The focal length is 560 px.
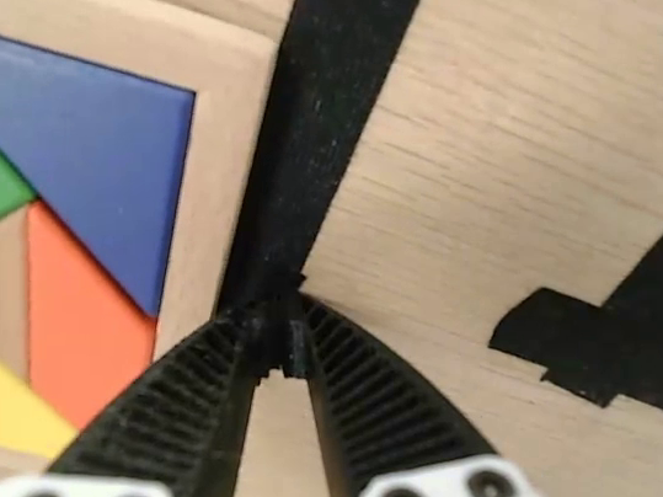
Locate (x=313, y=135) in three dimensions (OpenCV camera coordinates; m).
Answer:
(-0.003, -0.020, 0.099)

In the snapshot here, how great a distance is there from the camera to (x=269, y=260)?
0.114m

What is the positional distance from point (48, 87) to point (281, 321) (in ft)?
0.197

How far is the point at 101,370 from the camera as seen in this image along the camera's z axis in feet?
0.408

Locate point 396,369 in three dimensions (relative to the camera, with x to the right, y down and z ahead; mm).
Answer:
(11, 21, 99)

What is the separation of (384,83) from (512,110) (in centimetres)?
2.2

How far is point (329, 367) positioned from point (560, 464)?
0.077m

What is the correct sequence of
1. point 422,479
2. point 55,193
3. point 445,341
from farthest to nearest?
point 445,341, point 55,193, point 422,479

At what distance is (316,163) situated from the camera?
10.2cm

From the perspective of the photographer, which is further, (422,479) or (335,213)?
(335,213)

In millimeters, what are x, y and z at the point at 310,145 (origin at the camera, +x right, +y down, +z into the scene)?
(-4, -19, 100)

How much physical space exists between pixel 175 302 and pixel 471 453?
0.063m

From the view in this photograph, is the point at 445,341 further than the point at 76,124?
Yes

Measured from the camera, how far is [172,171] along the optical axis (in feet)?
0.315

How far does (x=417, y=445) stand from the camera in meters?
0.084

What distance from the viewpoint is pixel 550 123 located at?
97 millimetres

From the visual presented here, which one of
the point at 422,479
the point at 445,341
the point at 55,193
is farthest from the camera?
the point at 445,341

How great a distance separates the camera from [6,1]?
0.082 meters

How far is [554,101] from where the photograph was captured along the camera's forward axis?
95 millimetres

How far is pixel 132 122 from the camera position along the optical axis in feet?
0.300

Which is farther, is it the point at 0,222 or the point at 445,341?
the point at 445,341

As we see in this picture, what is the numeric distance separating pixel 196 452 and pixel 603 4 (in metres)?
0.092

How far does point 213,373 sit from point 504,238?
0.060 m
